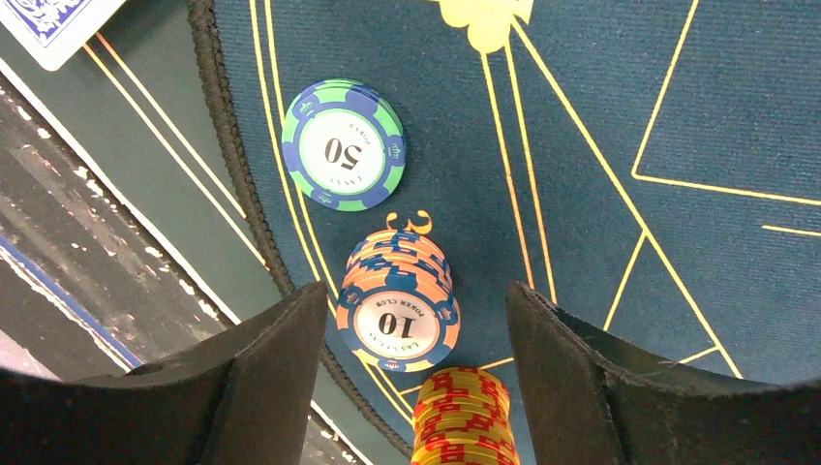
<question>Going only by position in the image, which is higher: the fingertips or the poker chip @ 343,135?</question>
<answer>In the image, the poker chip @ 343,135 appears higher than the fingertips.</answer>
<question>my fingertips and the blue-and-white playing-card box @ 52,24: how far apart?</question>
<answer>The blue-and-white playing-card box @ 52,24 sits 14.1 cm from the gripper's fingertips.</answer>
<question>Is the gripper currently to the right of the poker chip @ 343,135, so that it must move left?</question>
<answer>Yes</answer>
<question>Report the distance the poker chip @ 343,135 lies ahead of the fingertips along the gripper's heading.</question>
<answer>The forward distance from the fingertips along the approach axis to the poker chip @ 343,135 is 2.9 cm.</answer>
